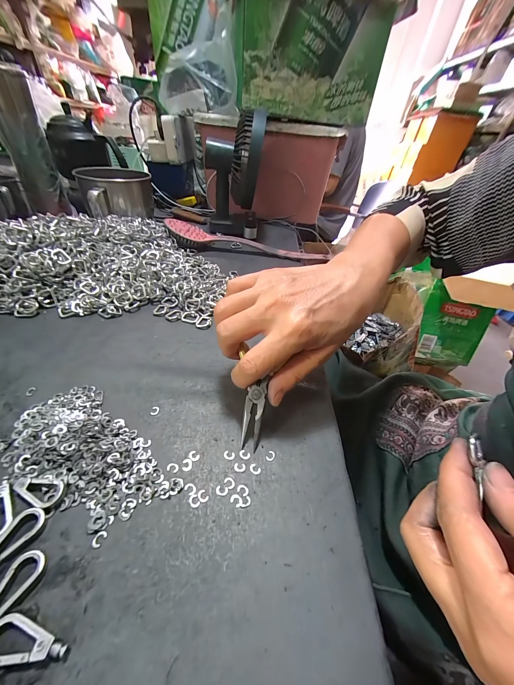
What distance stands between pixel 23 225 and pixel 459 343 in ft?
3.430

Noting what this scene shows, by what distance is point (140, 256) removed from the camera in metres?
0.377

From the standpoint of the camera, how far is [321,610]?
5.20 inches

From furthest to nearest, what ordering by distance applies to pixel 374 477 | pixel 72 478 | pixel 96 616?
1. pixel 374 477
2. pixel 72 478
3. pixel 96 616

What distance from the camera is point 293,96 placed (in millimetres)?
512

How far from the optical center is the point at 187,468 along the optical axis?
18.1cm

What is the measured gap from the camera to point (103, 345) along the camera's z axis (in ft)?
0.887

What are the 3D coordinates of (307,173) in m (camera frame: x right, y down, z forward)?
(0.120, -0.401, 0.598)

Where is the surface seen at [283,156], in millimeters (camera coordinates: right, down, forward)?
(60, -413, 563)

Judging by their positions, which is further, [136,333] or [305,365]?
[136,333]

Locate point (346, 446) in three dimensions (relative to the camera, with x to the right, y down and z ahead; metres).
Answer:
(0.126, 0.146, 0.354)

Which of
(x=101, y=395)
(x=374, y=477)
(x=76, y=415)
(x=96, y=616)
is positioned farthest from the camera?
(x=374, y=477)

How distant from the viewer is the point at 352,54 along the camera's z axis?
0.491 meters

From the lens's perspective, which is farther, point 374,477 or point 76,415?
point 374,477

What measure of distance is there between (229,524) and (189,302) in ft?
0.826

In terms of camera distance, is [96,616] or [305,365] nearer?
[96,616]

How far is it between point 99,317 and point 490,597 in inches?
14.69

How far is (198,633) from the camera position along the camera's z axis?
0.405 feet

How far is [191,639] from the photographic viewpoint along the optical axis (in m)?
0.122

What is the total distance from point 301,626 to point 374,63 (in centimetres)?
82.0

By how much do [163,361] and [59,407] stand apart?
90 millimetres

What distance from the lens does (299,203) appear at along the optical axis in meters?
0.651

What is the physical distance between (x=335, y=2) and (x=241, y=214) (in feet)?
1.246
